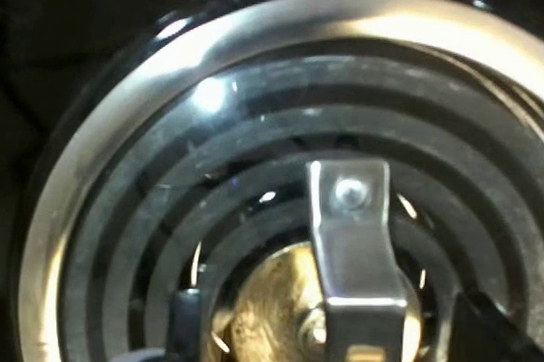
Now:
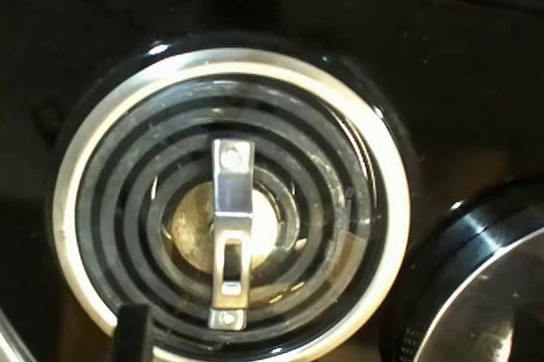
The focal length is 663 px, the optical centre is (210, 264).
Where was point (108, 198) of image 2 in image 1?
[117, 280]
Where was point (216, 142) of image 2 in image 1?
[314, 167]
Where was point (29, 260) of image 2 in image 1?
out of view
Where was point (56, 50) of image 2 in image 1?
[23, 22]
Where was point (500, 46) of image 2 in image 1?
out of view
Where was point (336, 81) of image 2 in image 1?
[536, 46]
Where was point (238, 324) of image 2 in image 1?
out of view
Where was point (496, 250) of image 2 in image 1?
out of view
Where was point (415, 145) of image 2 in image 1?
out of view
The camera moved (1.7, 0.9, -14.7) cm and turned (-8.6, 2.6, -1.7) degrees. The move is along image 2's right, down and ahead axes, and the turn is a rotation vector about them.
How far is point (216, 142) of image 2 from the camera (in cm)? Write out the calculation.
Same point in image 1: (314, 167)
Lens distortion: small
With the camera's turn undone = (314, 167) rotated by (8.6, -2.6, 1.7) degrees = (291, 66)
Parallax in y = 66 - 142 = -76 px
Pixels from centre = 66 - 264 = -198 px
Depth = (focal length * move down - pixels from centre * move ahead) / parallax = (663 * 0.9 - (-198) * (-14.7)) / (-76) = (596.7 - 2910.6) / (-76) = -2313.9 / (-76) = 30.4 cm
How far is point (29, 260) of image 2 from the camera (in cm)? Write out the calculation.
Same point in image 1: out of view, so can't triangulate
Estimated depth ~ 35.6 cm
